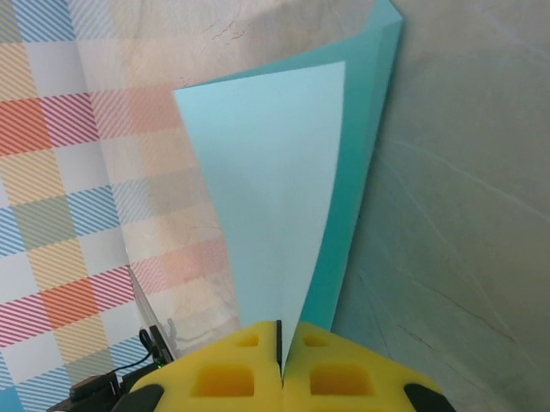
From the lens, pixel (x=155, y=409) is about 5.7 cm away.
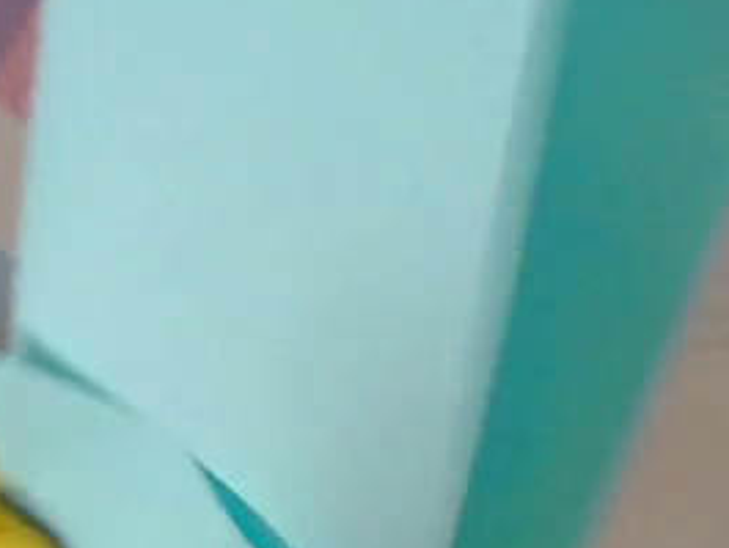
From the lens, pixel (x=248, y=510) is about 13.0 cm away.
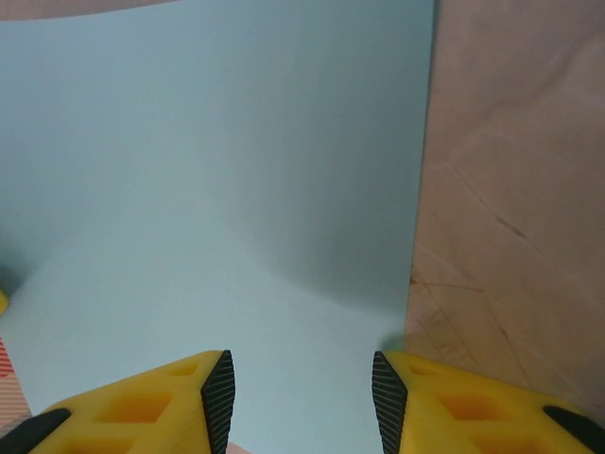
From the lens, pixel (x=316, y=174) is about 8.3 cm away.
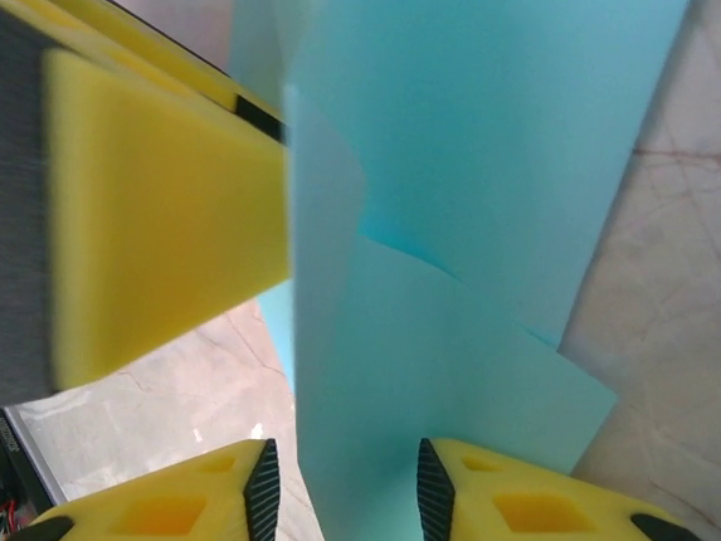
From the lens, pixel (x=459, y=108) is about 8.0 cm away.
